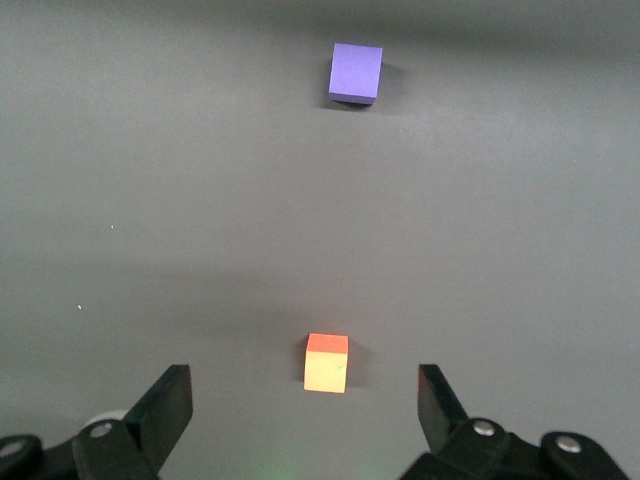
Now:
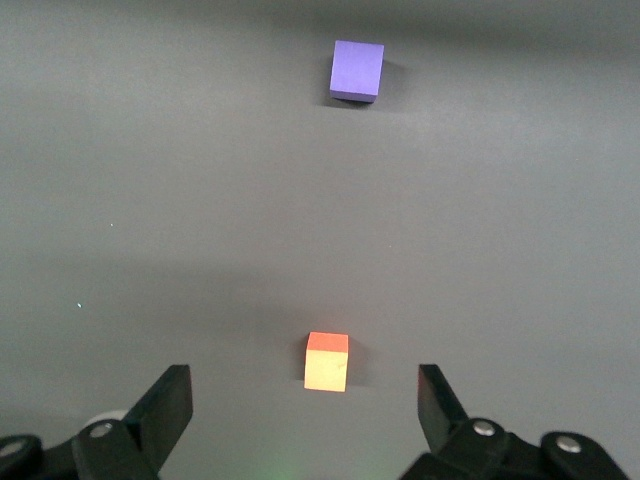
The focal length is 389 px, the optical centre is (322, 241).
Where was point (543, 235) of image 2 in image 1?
[542, 236]
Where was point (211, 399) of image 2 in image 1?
[211, 400]
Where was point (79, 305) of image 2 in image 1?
[79, 307]
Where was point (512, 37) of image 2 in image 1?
[510, 39]
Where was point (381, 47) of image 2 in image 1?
[379, 50]
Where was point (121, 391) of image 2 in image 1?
[121, 392]
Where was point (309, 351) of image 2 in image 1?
[309, 352]
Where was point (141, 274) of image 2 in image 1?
[141, 276]
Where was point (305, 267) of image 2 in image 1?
[305, 268]
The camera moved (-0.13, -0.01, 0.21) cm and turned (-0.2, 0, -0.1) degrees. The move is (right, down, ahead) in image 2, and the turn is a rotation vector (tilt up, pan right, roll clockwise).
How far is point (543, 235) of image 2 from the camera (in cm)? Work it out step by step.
Same point in image 1: (542, 236)
Lens distortion: small
Without the rotation = (542, 236) rotated by (0.2, 0, 0.1) degrees = (542, 235)
Disparity in x = 542 - 543 = -1 px, too small to triangulate
Depth by eye ≈ 56.7 cm
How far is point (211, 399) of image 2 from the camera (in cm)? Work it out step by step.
Same point in image 1: (211, 400)
Lens distortion: small
Without the rotation = (211, 400) rotated by (0.2, 0, 0.1) degrees = (211, 398)
Disparity in y = 398 - 399 = -1 px, too small to triangulate
Depth by eye ≈ 64.9 cm
